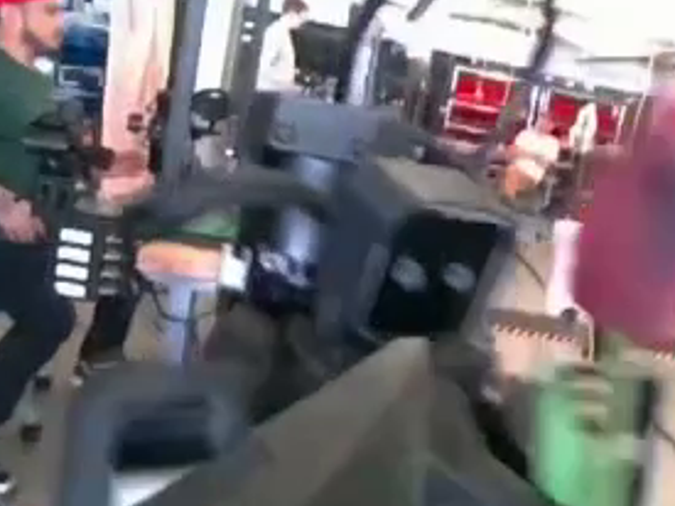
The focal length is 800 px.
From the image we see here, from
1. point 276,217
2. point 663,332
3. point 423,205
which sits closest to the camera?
point 663,332

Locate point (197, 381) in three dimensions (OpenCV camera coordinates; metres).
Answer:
(-0.029, 0.028, 0.185)

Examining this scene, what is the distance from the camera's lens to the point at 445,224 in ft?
0.705

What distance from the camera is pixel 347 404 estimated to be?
0.279 ft

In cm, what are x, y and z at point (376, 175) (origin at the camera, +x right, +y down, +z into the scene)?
(1.2, -2.2, 23.0)

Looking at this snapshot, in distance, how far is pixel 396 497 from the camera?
8.9 cm

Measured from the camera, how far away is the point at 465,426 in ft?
0.619

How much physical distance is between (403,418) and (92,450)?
112 millimetres

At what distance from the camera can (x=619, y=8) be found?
483.2 cm

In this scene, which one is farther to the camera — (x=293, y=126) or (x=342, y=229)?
(x=293, y=126)

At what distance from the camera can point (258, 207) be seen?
0.262 metres

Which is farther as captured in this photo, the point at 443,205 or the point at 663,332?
the point at 443,205

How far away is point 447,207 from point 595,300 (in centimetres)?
8.0

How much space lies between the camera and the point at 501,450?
0.616ft

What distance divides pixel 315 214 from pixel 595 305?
12.3 centimetres

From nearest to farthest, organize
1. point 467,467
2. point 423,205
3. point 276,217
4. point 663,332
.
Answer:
point 663,332
point 467,467
point 423,205
point 276,217

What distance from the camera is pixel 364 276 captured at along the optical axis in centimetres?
21.8

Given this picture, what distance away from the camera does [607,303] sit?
0.140 metres

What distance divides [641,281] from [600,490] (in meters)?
0.054

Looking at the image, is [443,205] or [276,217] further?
[276,217]

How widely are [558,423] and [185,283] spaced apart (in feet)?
6.068

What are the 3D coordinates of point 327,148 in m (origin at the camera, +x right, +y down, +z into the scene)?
(-0.002, -0.034, 0.266)
